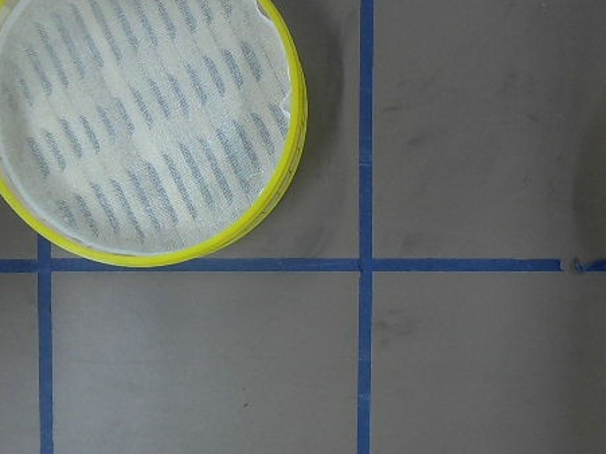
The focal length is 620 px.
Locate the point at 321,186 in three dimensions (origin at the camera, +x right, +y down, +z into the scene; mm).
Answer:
(15, -31, 479)

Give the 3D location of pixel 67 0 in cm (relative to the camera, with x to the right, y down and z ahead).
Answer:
(-16.0, -15.5, 44.1)

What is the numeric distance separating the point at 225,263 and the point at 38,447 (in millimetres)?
203

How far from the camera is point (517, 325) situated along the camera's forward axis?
0.478m

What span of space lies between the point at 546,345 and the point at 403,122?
20.9 centimetres

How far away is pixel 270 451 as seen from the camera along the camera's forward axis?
1.590 ft

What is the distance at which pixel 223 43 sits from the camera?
43.7 centimetres

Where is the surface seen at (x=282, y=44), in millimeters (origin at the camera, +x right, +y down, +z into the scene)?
(-13, -119, 414)

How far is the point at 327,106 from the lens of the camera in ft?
1.565

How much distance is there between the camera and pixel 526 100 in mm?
475

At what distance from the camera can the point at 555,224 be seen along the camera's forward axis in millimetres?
476

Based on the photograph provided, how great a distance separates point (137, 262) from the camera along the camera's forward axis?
428 millimetres

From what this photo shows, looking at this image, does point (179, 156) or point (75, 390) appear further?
point (75, 390)

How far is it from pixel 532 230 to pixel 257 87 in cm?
23.7

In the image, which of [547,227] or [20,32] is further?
[547,227]

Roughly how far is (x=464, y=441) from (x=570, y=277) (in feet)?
0.509

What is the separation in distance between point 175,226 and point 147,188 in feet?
0.110

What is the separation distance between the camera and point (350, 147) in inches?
18.81

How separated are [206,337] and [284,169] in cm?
15.2

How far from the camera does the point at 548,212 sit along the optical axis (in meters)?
0.476

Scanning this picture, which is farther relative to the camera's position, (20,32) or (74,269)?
(74,269)
